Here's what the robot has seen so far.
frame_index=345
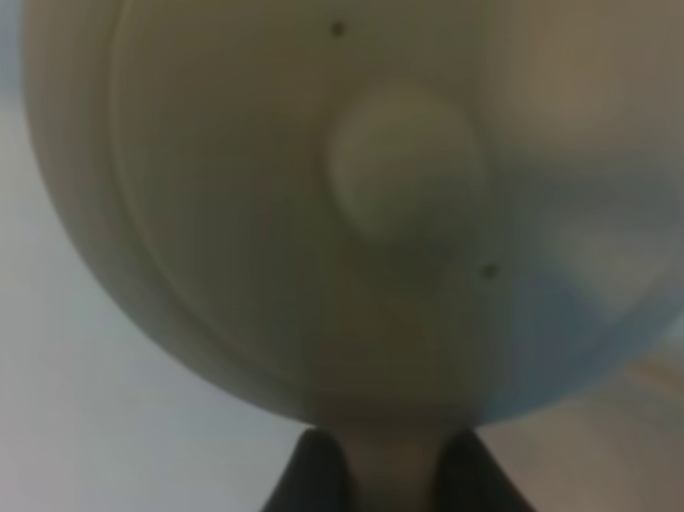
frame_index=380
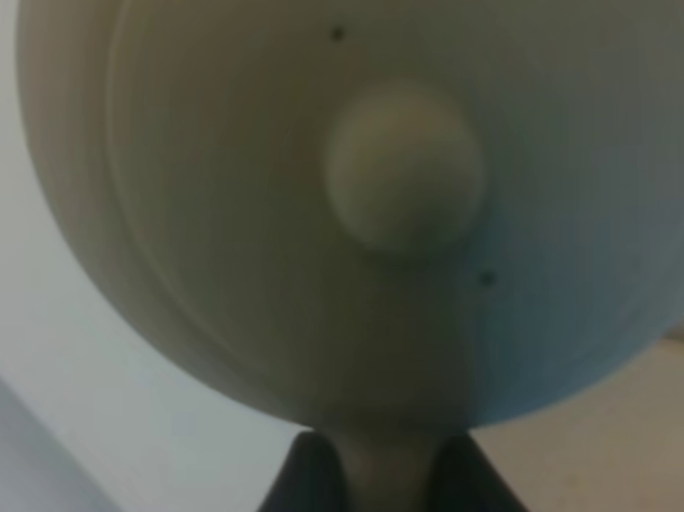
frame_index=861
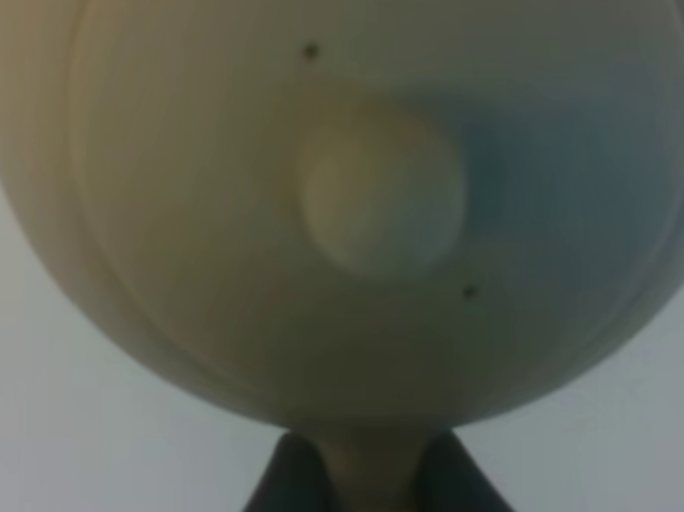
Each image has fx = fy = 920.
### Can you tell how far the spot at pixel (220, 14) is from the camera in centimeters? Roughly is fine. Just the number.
9

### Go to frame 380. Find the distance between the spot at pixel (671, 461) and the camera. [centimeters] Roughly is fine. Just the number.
26

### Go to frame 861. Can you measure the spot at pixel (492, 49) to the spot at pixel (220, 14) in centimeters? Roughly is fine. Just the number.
3

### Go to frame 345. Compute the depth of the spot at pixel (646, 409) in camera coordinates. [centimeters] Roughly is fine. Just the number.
24

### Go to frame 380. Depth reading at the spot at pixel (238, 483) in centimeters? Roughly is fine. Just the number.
37

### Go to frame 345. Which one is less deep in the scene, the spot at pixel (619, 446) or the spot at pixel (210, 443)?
spot at pixel (619, 446)

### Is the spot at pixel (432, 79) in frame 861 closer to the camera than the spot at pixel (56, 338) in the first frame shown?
yes

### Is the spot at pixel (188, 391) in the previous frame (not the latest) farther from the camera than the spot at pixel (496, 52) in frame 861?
yes

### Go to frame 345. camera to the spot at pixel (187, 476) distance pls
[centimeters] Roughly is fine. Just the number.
31

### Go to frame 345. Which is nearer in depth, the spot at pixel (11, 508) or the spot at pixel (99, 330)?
spot at pixel (99, 330)

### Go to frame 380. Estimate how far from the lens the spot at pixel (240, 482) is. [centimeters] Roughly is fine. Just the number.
37

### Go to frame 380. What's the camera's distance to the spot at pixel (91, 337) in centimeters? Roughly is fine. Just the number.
34

